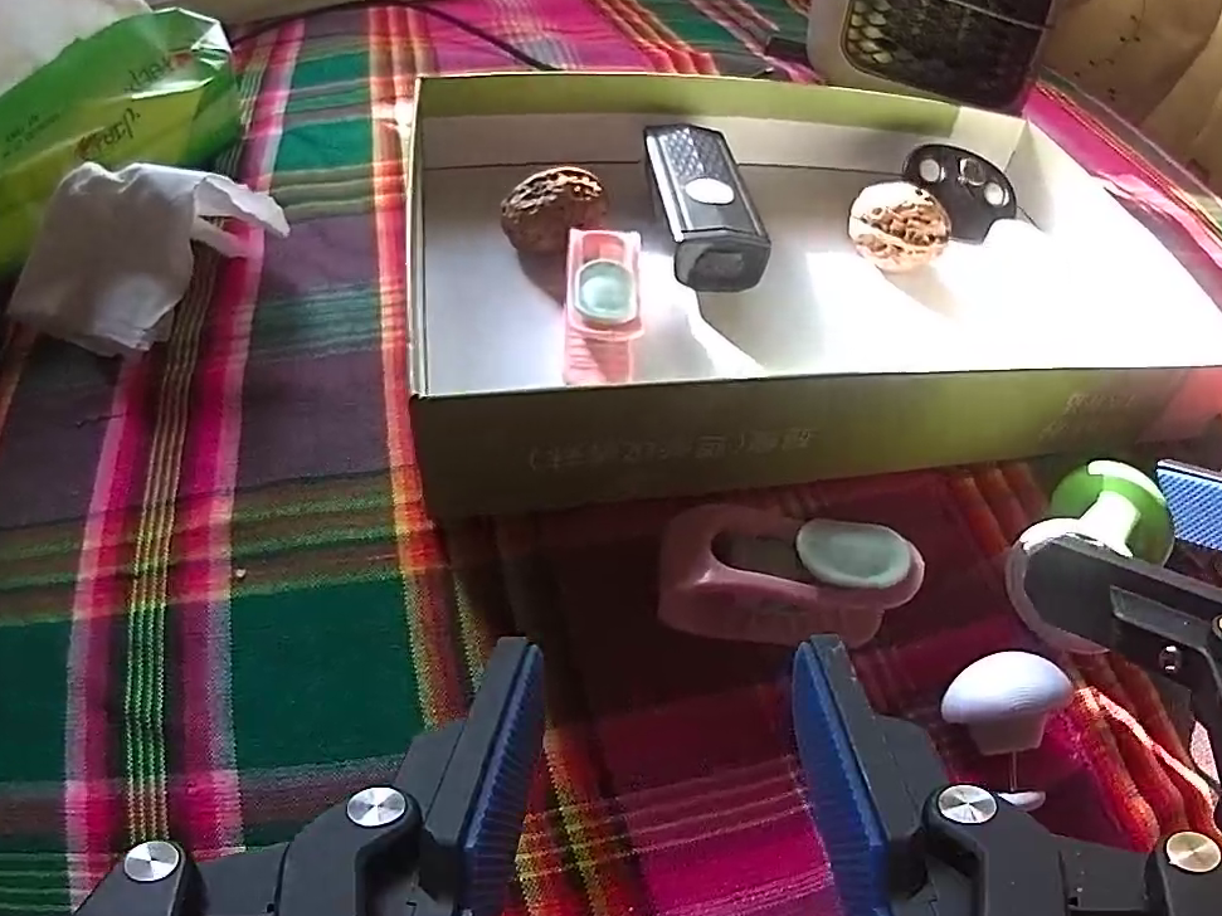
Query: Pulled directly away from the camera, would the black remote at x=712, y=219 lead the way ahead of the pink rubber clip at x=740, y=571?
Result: yes
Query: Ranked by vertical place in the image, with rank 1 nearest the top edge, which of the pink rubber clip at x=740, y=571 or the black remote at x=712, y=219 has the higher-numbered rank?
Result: the pink rubber clip
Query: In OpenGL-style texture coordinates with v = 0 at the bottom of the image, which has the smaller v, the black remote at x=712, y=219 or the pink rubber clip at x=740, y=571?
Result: the pink rubber clip
